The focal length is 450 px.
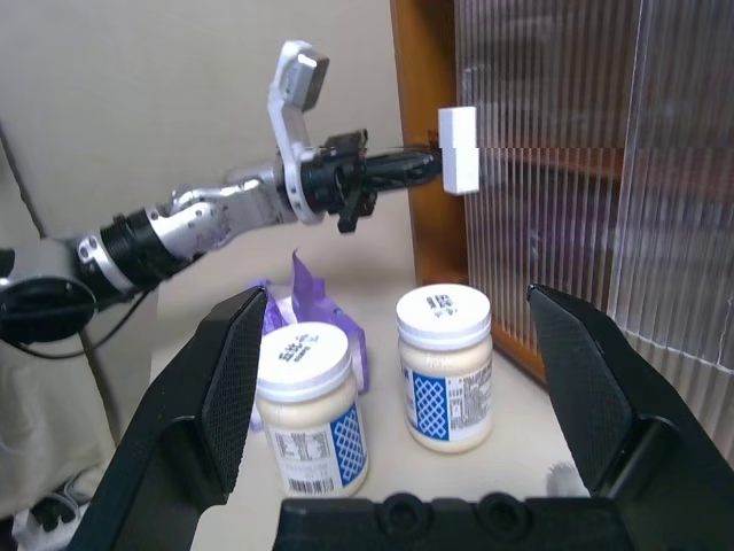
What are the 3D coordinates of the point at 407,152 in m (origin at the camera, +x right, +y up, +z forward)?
(0.035, 0.091, 0.335)

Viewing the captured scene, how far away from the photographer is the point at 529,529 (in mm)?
59

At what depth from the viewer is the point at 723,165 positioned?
18.1 cm

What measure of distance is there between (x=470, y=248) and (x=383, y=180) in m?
0.090

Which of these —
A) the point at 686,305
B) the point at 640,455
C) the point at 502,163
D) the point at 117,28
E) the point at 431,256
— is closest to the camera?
the point at 640,455

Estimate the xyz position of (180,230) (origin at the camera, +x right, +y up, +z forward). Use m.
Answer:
(-0.141, 0.035, 0.356)

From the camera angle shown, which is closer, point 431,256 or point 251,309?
point 251,309

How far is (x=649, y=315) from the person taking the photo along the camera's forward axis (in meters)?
0.226

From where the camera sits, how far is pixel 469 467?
0.276m

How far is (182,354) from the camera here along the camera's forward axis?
0.259 feet

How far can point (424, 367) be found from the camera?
26.2 cm

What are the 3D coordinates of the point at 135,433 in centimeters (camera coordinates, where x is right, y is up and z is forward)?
(-3.2, -2.3, 6.5)

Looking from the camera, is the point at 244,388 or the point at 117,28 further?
the point at 117,28

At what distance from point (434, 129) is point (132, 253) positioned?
0.271 metres

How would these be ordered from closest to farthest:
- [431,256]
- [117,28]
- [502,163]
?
[502,163]
[431,256]
[117,28]

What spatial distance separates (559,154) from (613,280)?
0.248ft

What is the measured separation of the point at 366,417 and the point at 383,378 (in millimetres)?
41

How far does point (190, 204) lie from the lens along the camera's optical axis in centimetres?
35.9

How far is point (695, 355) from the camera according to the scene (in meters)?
0.210

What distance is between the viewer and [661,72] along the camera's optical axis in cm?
19.3

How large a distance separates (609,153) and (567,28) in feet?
0.222

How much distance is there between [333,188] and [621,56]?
0.650 ft

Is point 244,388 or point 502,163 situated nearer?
point 244,388
